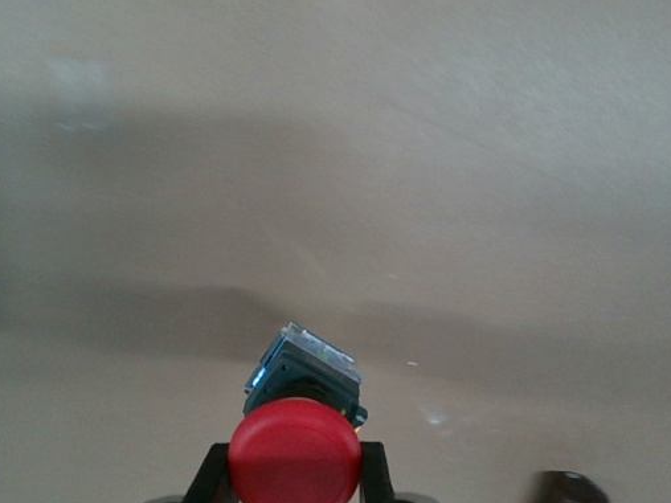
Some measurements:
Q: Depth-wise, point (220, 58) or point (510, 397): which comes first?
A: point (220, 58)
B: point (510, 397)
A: A: point (220, 58)
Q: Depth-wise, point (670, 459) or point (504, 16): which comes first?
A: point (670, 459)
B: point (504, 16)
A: B: point (504, 16)
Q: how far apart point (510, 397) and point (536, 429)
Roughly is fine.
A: 3 cm
